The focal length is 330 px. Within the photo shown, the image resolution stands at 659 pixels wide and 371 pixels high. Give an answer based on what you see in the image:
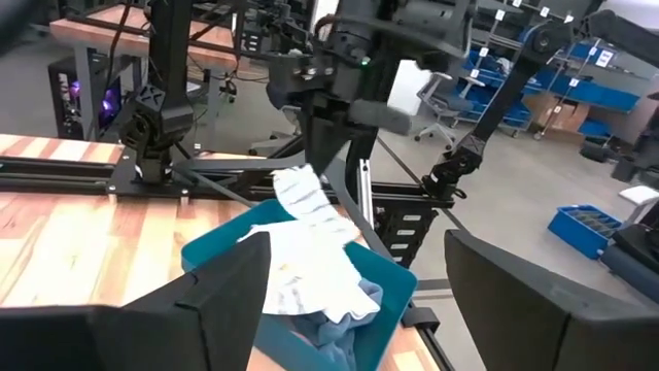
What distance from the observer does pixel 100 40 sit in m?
1.461

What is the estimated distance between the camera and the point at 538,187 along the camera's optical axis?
362.3 centimetres

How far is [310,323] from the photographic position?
0.366 meters

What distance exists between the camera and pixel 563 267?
2321mm

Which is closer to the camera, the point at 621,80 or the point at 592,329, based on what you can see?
the point at 592,329

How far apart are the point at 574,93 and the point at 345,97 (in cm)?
638.8

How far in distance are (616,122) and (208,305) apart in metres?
7.215

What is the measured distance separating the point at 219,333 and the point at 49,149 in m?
0.740

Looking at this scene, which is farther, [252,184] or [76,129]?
[76,129]

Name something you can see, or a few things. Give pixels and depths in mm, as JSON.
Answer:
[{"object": "blue bin", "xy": [270, 338], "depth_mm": 361}]

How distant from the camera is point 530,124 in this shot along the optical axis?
5.490m

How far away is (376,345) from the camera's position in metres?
0.373

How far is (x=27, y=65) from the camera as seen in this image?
3012 millimetres

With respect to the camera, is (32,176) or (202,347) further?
(32,176)

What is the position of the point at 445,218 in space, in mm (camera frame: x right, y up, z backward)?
(867, -228, -2542)

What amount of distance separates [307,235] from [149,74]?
329 mm

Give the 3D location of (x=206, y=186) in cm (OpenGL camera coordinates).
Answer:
(-22.1, 0.5, -58.8)

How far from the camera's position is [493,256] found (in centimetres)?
8.4
